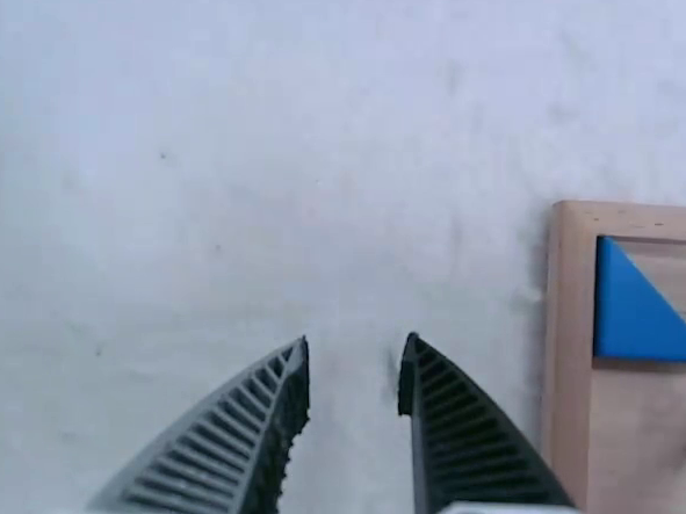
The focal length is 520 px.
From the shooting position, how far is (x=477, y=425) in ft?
0.322

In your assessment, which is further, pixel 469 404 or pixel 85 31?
pixel 85 31

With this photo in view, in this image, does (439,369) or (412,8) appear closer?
(439,369)

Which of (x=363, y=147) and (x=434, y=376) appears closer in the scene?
(x=434, y=376)

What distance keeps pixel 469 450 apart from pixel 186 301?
9.5 centimetres

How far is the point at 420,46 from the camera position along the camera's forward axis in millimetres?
162

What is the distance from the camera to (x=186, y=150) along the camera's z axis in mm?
158

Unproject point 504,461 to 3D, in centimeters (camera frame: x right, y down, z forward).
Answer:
(2.7, 3.4, 8.8)

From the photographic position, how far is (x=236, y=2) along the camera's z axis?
0.533 feet

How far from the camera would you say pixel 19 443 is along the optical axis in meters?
0.151

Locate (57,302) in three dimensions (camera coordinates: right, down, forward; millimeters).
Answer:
(-84, 13, 154)

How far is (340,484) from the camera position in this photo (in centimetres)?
15.0

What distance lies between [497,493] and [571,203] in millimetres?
97

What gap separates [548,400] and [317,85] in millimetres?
114

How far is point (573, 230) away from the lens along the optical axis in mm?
151

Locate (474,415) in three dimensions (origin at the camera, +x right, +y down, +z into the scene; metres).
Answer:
(0.025, 0.031, 0.101)

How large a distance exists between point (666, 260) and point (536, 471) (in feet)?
0.317

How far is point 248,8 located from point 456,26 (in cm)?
6.4

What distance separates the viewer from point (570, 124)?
0.160m

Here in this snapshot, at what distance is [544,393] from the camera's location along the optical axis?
15.0cm

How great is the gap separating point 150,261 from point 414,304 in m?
0.079
